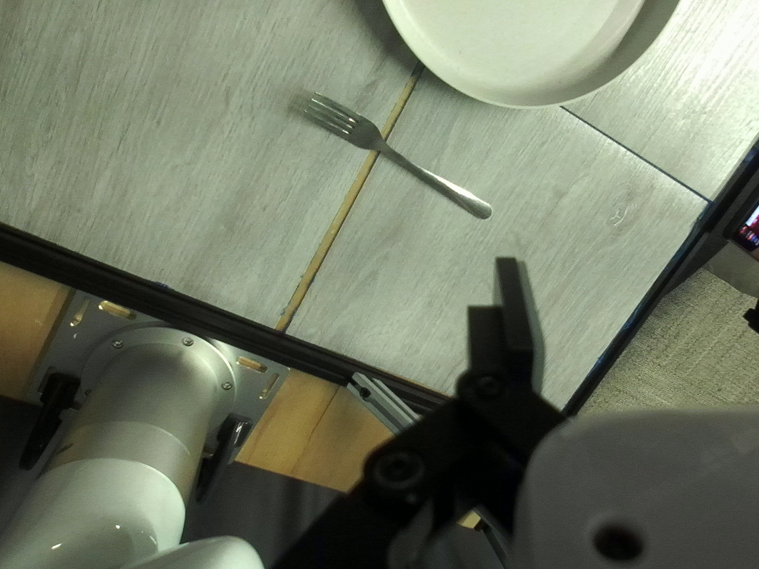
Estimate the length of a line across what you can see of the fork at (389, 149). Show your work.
Actual span ≈ 17.8 cm
Endpoints: (308, 101), (491, 209)
Apparent span = √((491 - 308)² + (209 - 101)²) = 212 px
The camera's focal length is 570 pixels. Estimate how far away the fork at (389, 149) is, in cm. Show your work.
Depth = focal length · actual span / apparent span = 570 · 17.8 / 212 = 47.9 cm
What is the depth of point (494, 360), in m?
0.116
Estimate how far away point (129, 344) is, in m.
0.496
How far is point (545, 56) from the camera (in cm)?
46.2
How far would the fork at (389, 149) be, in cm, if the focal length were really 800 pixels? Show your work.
Depth = focal length · actual span / apparent span = 800 · 17.8 / 212 = 67.2 cm
